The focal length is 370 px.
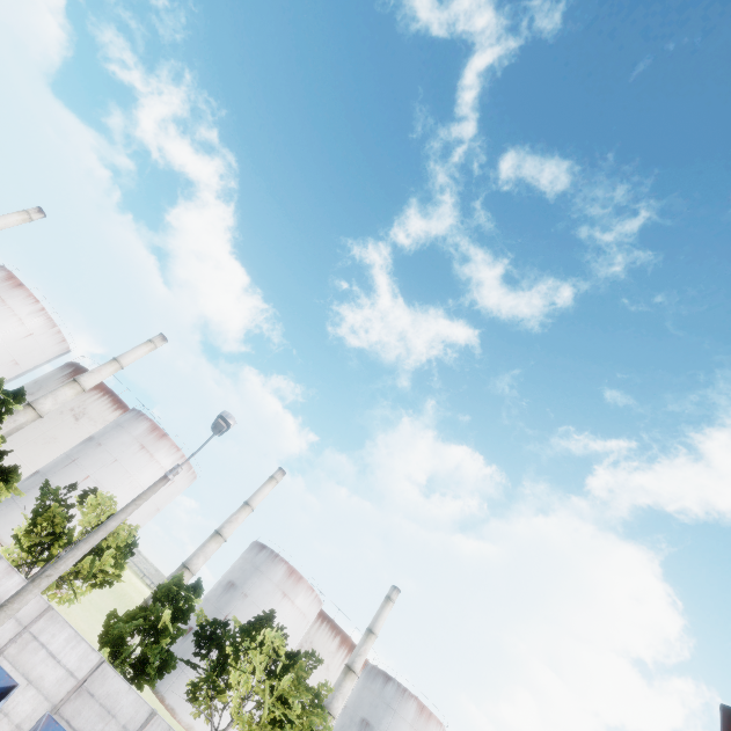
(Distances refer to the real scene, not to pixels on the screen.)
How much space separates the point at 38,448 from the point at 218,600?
5084 cm

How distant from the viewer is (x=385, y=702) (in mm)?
48623

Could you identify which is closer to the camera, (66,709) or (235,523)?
(66,709)

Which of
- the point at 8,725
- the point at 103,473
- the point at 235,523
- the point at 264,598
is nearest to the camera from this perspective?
the point at 8,725

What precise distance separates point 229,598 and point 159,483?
143 ft

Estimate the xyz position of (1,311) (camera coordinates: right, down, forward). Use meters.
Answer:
(-42.64, -6.26, 43.24)

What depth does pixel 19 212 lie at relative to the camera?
4886 centimetres

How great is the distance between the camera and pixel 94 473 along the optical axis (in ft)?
136

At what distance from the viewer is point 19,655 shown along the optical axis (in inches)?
563

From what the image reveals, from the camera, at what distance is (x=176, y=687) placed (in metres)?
38.4

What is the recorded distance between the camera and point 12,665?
1411 centimetres

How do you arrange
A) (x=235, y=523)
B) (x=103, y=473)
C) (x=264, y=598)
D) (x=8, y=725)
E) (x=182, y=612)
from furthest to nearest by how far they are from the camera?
(x=235, y=523) > (x=264, y=598) > (x=103, y=473) > (x=182, y=612) > (x=8, y=725)

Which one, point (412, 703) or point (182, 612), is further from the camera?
point (412, 703)

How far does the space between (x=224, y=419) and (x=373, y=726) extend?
191ft

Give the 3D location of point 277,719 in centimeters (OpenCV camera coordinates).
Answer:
(-455, 1822, 1897)

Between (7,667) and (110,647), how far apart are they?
5.00 meters

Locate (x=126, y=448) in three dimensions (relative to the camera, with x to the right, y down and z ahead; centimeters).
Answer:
(-2835, 999, 4380)

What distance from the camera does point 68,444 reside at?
7117cm

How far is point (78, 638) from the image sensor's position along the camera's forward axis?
50.0ft

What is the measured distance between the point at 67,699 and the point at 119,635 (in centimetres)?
443

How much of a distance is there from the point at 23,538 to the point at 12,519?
29.6m

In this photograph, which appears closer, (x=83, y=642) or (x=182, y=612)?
(x=83, y=642)

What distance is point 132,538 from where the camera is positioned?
19761mm
